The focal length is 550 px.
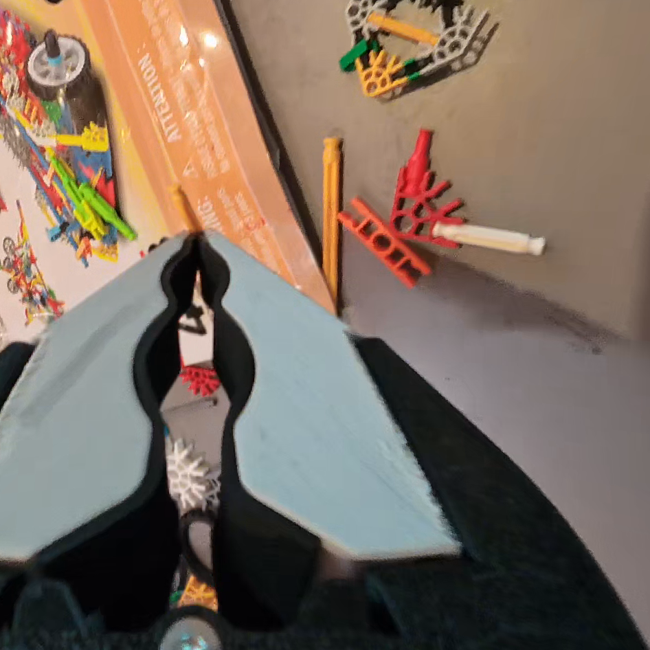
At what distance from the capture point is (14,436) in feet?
0.231

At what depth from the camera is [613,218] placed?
0.626 ft

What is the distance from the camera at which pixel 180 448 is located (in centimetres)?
27.8

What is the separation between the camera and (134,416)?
77mm

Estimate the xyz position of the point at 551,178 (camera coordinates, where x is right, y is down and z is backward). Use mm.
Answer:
(67, -47, -192)

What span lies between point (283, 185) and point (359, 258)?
4.1 cm

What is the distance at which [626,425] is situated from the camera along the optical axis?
8.27 inches

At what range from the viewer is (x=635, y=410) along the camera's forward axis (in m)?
0.208

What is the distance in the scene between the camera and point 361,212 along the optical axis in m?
0.208

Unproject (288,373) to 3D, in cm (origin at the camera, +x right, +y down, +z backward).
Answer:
(-0.7, 0.8, -9.0)

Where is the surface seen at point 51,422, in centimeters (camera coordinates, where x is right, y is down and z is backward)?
(-4.0, 1.4, -7.4)

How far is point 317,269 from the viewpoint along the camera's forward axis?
0.711 feet

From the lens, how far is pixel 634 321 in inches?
7.83
